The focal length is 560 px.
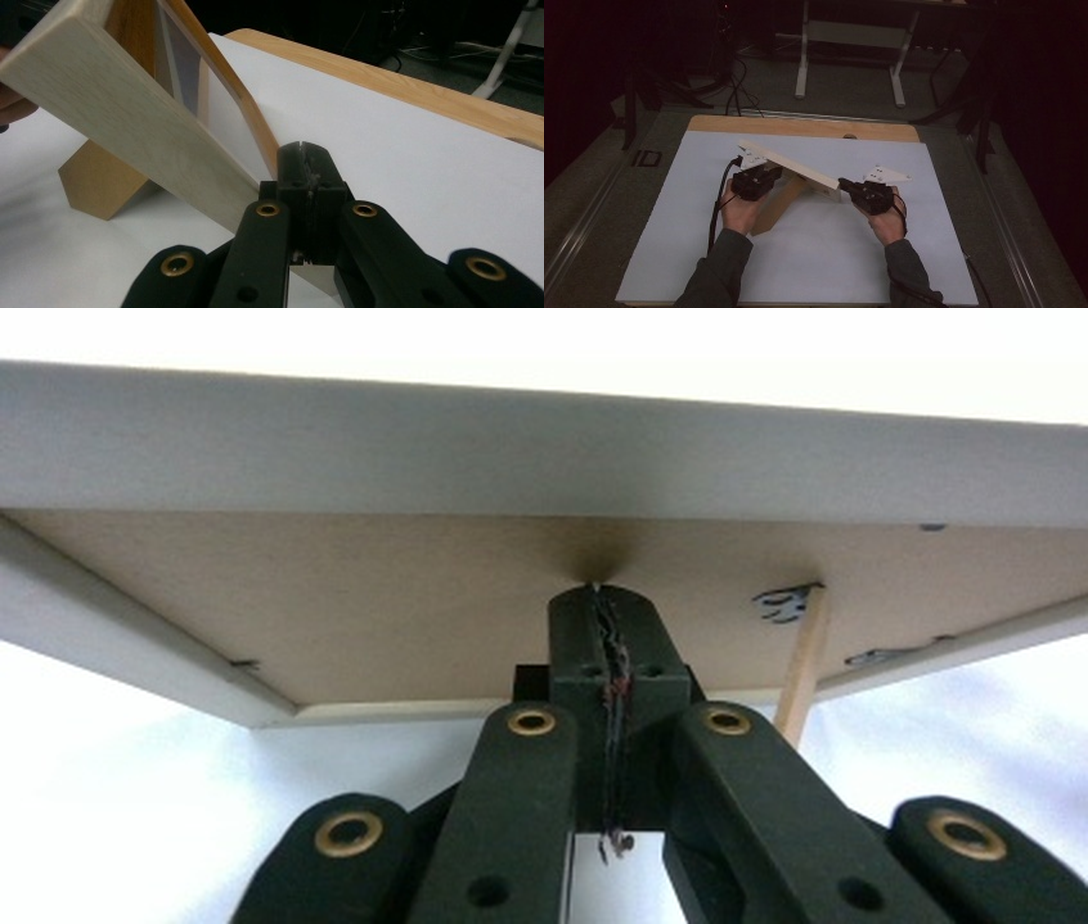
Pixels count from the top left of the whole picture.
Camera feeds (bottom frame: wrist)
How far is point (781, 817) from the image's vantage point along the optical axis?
0.057 meters

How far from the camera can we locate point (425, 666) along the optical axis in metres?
0.188

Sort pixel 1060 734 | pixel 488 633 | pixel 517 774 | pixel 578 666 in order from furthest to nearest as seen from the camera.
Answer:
pixel 1060 734, pixel 488 633, pixel 578 666, pixel 517 774

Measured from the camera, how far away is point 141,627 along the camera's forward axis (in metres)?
0.115

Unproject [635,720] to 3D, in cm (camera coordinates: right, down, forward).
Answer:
(1.3, 1.5, 8.2)

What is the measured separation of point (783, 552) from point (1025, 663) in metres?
0.283

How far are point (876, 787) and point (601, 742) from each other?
21.1 cm

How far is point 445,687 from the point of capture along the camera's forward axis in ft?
0.690

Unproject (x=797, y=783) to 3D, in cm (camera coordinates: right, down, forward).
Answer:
(2.8, 1.9, 6.2)

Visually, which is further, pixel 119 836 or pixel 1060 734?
pixel 1060 734

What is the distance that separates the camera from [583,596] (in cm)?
10.8

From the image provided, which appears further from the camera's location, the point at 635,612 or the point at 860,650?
the point at 860,650

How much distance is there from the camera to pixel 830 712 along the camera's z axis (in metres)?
0.259

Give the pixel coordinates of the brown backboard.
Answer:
(384,604)

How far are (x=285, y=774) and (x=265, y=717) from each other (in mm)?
23

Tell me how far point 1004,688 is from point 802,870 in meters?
0.315

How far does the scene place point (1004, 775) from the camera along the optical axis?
9.77 inches

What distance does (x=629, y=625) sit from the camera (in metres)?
0.095
